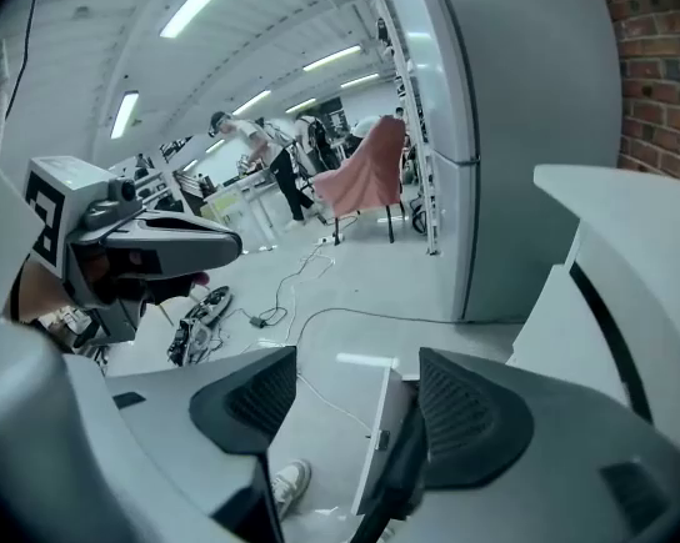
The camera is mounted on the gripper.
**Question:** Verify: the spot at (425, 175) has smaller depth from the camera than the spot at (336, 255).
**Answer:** Yes

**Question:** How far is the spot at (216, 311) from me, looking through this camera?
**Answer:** Approximately 1.27 metres

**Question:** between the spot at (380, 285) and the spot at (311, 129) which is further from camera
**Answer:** The spot at (311, 129)

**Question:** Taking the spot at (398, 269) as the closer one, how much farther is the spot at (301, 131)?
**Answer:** Approximately 1.25 metres

